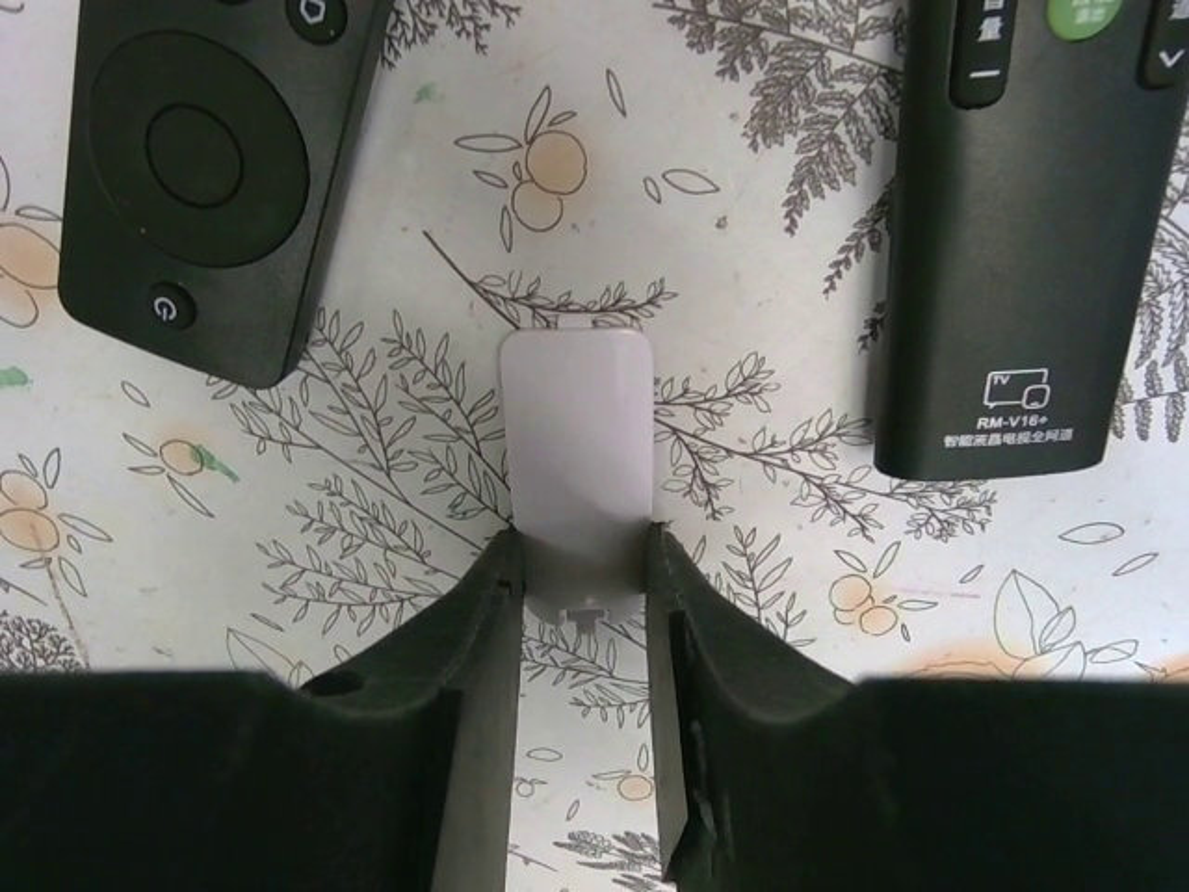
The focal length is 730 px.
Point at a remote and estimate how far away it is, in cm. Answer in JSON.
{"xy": [1043, 110], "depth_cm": 10.1}
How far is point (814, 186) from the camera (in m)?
0.118
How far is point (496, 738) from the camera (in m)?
0.095
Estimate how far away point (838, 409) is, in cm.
13.6
